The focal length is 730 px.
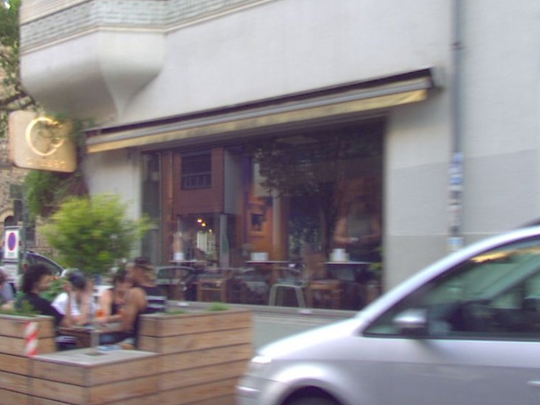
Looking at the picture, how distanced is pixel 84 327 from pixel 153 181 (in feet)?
16.2

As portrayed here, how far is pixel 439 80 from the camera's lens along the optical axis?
8.12m

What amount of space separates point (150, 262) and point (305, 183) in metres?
11.1

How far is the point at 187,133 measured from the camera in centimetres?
1009

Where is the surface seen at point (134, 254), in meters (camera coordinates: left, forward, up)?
(1.07, 5.73, -0.40)

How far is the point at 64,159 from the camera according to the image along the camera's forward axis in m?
11.7

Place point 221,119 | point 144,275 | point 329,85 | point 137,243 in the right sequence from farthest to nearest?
point 221,119, point 329,85, point 144,275, point 137,243

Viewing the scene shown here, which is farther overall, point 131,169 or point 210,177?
point 210,177

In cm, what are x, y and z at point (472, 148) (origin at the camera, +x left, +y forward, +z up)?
(-212, 782, 55)

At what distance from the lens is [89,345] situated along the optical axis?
6739 millimetres

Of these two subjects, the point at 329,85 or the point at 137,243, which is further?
the point at 329,85

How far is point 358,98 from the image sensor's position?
27.5 feet

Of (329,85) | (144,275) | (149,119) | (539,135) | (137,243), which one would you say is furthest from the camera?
(149,119)

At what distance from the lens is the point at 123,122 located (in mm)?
11415

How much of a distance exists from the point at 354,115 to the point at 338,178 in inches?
309

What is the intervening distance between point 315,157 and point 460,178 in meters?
8.30

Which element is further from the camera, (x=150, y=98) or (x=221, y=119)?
(x=150, y=98)

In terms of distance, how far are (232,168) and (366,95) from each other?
811cm

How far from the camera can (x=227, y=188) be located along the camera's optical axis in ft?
53.4

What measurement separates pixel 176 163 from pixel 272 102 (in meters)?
2.07

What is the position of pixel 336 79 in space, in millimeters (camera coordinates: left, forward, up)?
(-794, 8978, 1444)

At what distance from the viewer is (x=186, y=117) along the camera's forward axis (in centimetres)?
1056

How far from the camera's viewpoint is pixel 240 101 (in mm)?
9864
